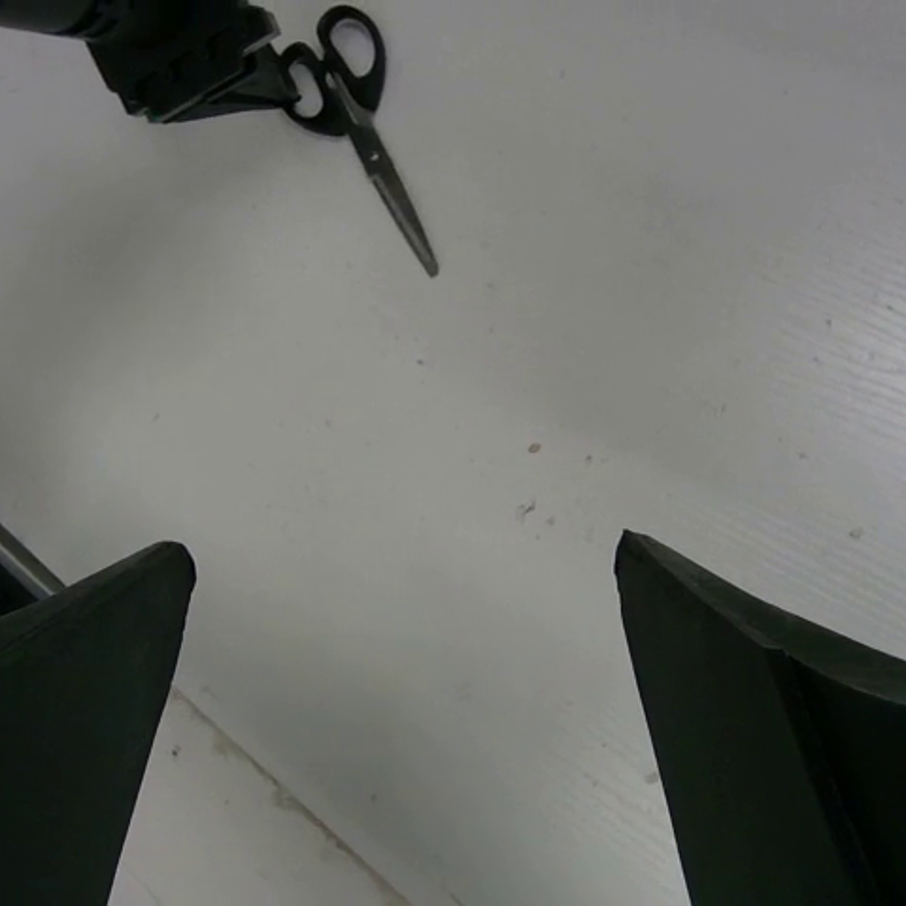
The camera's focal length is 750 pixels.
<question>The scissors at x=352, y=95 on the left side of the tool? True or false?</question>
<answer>true</answer>
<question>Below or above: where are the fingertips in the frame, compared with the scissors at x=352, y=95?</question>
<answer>Below.</answer>
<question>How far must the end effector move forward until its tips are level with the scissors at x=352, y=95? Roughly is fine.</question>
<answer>Approximately 31 centimeters.</answer>
